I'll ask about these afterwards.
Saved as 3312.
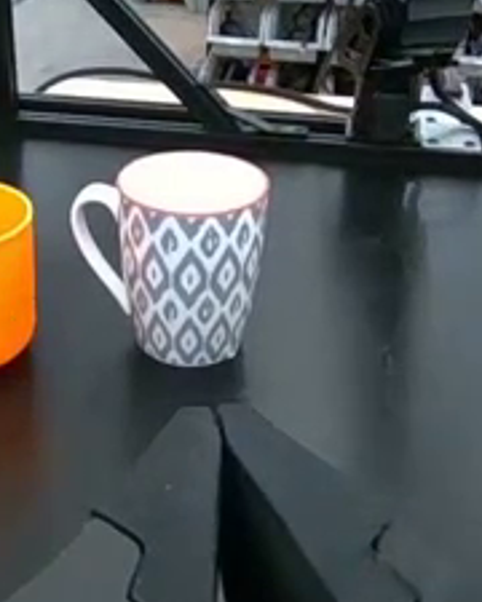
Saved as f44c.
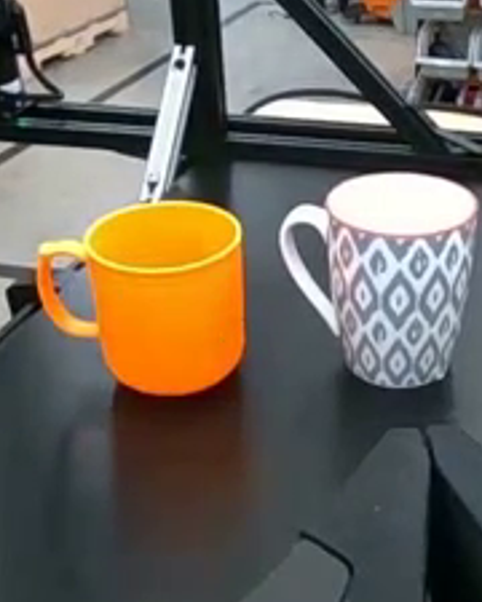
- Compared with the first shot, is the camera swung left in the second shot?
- Yes
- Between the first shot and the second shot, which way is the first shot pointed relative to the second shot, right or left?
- Right
